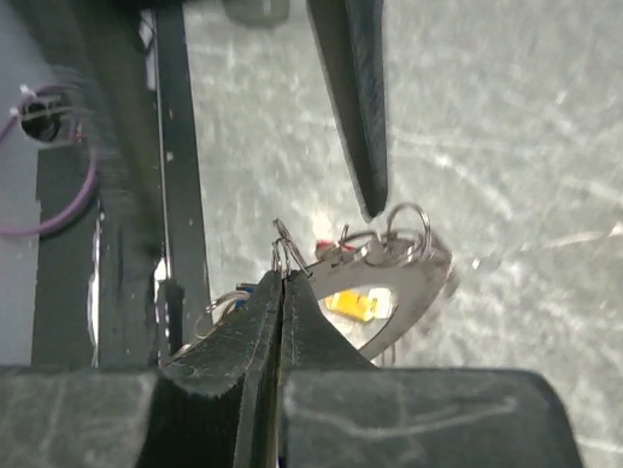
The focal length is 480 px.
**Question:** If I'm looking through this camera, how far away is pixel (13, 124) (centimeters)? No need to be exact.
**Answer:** 51 centimeters

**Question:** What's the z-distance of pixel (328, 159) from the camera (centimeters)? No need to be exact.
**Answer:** 51 centimeters

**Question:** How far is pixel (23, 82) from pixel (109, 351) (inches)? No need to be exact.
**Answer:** 14 inches

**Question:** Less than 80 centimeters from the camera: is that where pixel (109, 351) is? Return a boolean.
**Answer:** true

